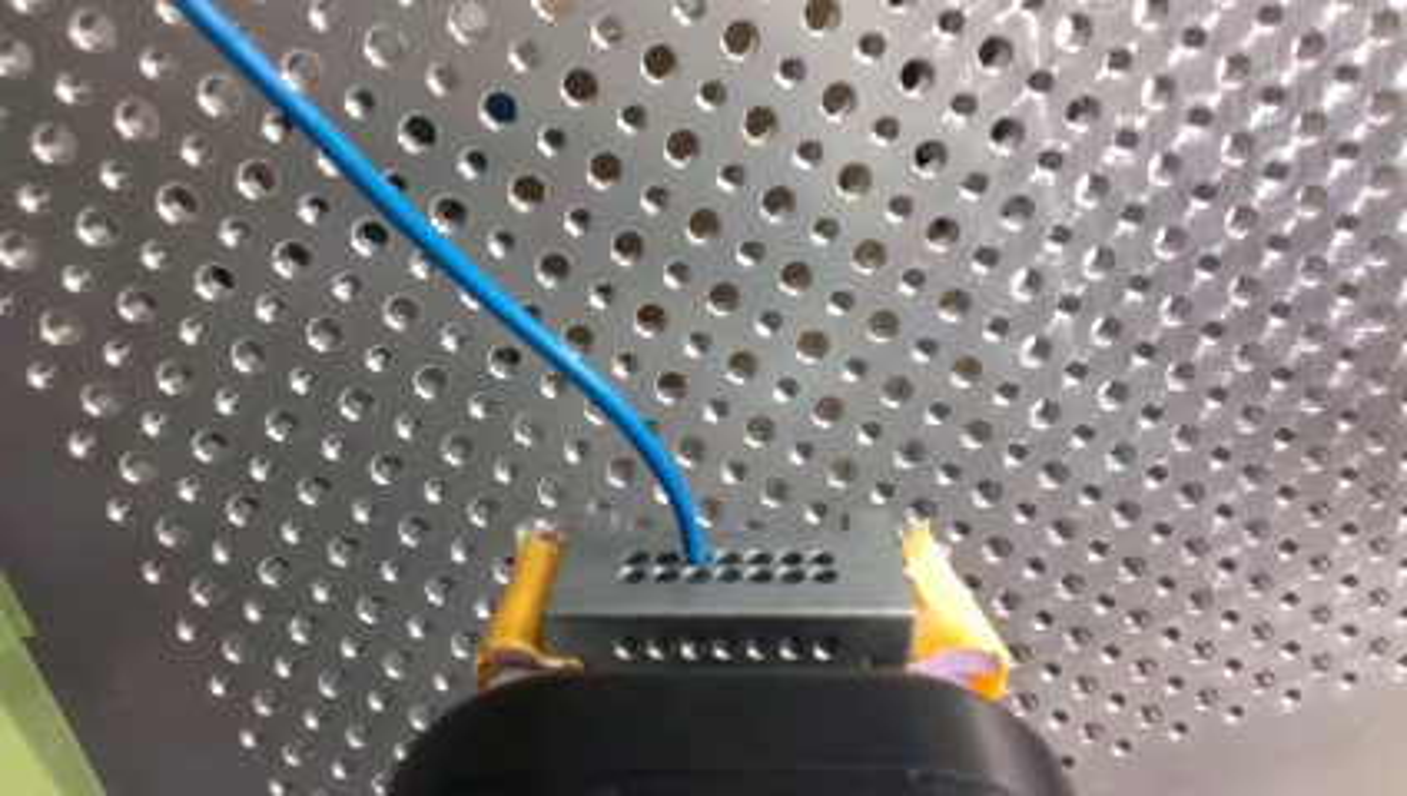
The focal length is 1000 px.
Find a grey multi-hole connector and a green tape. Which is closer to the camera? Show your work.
Grey multi-hole connector: pixel (798, 598), depth ≈ 10.9 cm
Green tape: pixel (28, 747), depth ≈ 29.5 cm
Depths: 10.9 < 29.5
Closer: grey multi-hole connector
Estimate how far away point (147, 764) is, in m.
0.30
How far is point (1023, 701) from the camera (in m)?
0.33
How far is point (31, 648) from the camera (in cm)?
28.2
